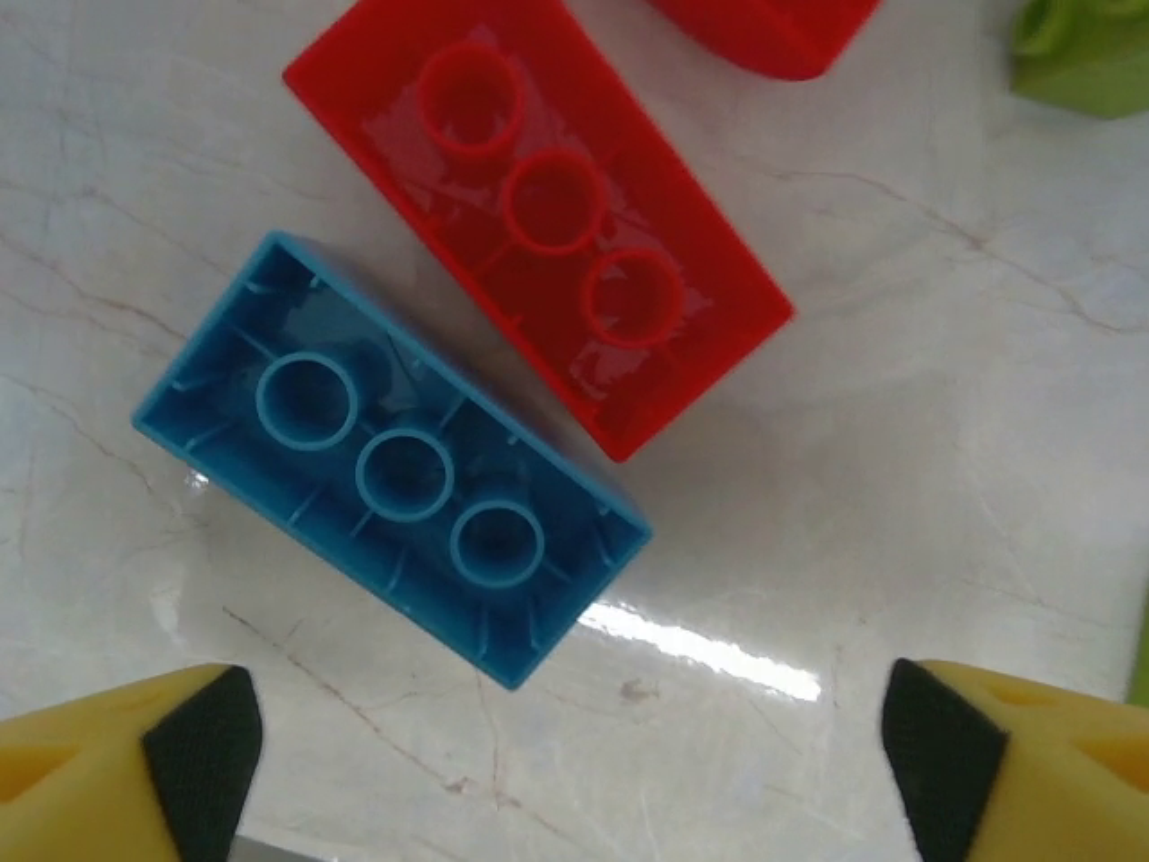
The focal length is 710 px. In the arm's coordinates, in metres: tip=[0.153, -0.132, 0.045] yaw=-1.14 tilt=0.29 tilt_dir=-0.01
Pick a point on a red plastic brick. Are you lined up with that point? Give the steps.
Red plastic brick: pixel (485, 115)
Where the gripper would land: (561, 664)
Offset right in the picture ~ -0.008 m
Offset up in the picture ~ 0.075 m
Picture right, in the arm's axes = (cos(yaw), sin(yaw)) = (cos(-1.14), sin(-1.14)) = (0.418, -0.909)
Picture up, in the arm's axes = (-sin(yaw), cos(yaw)) = (0.909, 0.418)
Move = offset right * picture right + offset up * picture up = -0.008 * (0.418, -0.909) + 0.075 * (0.909, 0.418) = (0.065, 0.039) m
New position = tip + move = (0.153, -0.132) + (0.065, 0.039) = (0.218, -0.093) m
Distance to move = sqrt(0.065**2 + 0.039**2) = 0.076 m
Lined up (within 0.02 m)? 0.076 >= 0.02, so no
